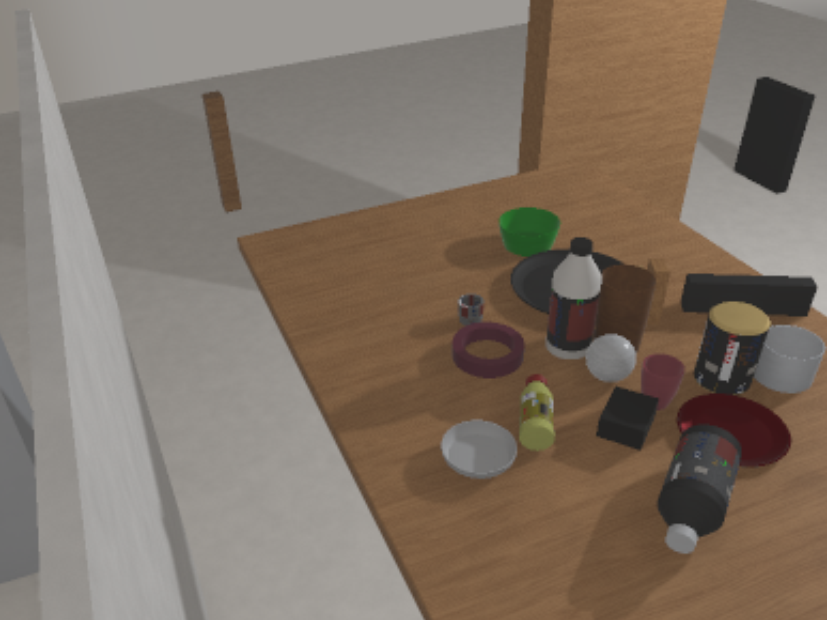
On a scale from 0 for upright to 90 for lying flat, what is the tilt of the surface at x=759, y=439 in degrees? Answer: 89
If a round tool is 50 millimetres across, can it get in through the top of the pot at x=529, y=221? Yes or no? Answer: Yes.
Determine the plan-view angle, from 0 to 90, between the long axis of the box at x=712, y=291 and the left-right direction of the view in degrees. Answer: 5
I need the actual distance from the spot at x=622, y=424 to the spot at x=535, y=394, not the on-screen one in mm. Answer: 115
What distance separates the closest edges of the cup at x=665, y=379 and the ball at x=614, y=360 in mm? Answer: 18
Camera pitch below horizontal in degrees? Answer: 35
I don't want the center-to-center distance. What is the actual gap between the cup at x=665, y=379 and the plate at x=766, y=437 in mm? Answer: 14
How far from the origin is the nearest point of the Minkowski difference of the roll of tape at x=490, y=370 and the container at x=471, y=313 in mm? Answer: 22
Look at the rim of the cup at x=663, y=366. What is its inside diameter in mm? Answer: 47
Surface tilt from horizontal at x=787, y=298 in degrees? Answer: 89
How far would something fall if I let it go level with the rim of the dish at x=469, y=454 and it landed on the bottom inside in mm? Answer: 17
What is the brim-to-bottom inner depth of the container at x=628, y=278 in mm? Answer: 111
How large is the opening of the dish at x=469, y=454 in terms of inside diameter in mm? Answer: 92
